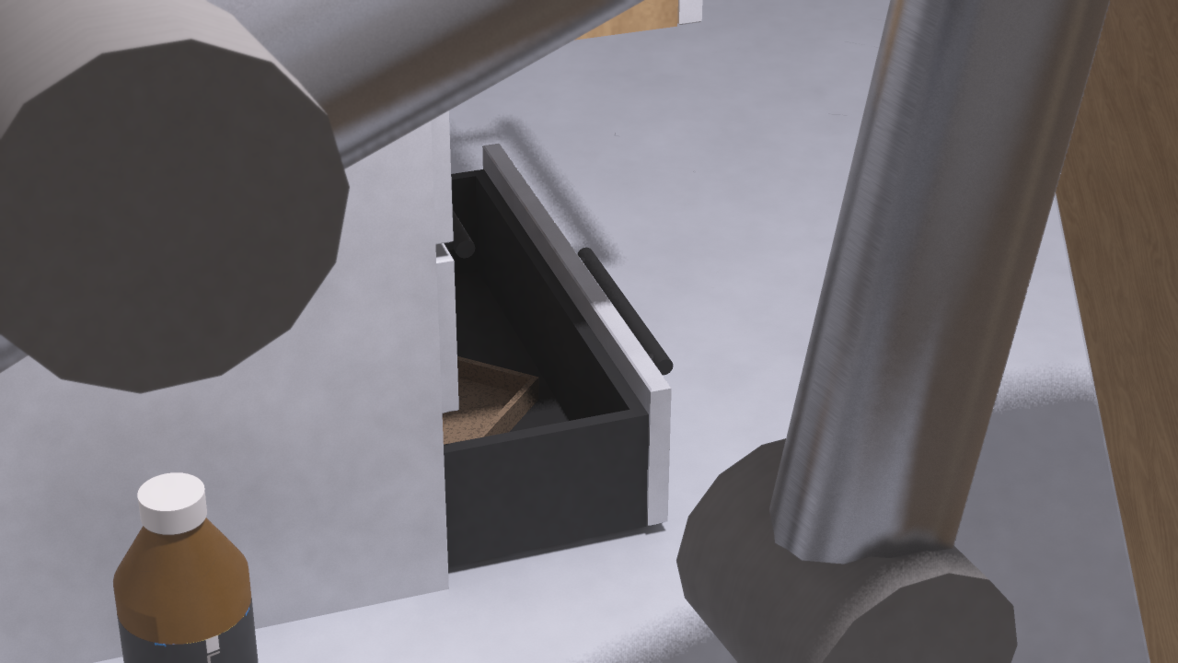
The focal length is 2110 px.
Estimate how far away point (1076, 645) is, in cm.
110.8
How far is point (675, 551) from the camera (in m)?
1.18
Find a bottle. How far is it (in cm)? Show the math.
Pixel: (182, 583)
Edge pixels: (114, 577), (247, 564)
Span in the image = sqrt((247 - 114)**2 + (577 - 564)**2) = 134 px
Real span ~ 6.0 cm
Depth = focal length * real span / span in the image = 2110 * 6.0 / 134 = 94.5 cm
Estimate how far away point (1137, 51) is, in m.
3.80
